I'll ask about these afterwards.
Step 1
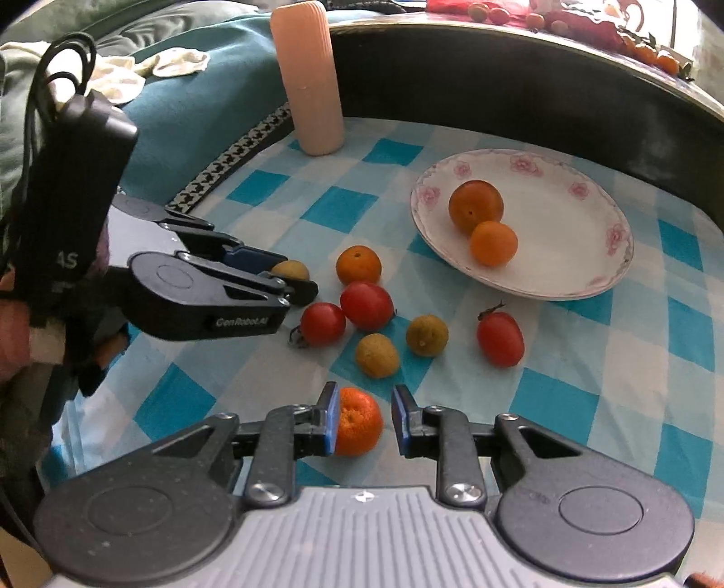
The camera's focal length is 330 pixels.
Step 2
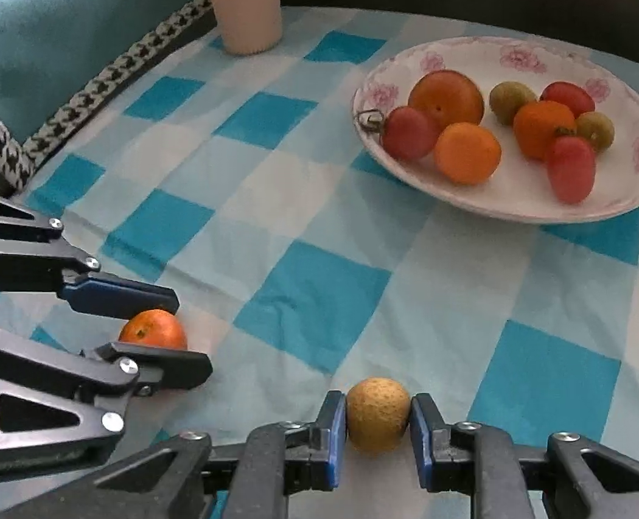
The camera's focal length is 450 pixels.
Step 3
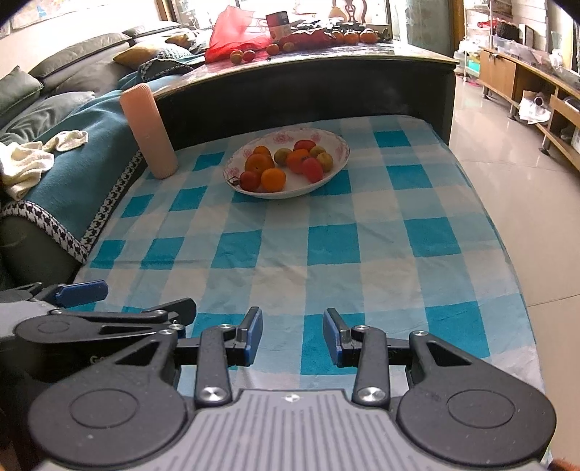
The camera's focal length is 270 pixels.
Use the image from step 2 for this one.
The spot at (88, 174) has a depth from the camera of 0.29 m.
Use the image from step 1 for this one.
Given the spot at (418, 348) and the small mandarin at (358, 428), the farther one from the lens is the spot at (418, 348).
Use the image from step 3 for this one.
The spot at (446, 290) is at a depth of 0.22 m.
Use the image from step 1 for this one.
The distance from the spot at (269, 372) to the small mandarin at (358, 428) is 0.08 m.
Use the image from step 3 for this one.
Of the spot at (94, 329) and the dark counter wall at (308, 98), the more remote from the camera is the dark counter wall at (308, 98).
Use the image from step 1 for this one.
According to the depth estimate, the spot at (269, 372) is 0.21 m from the camera.
